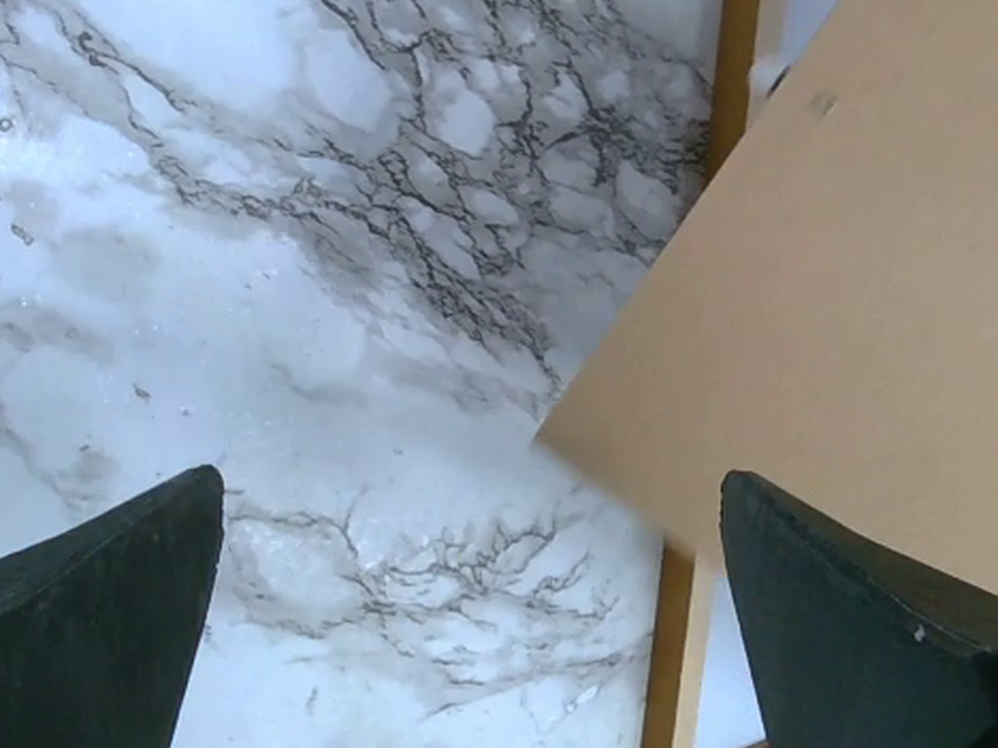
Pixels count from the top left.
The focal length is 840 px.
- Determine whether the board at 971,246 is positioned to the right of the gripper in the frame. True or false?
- true
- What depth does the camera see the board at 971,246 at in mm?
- about 185 millimetres
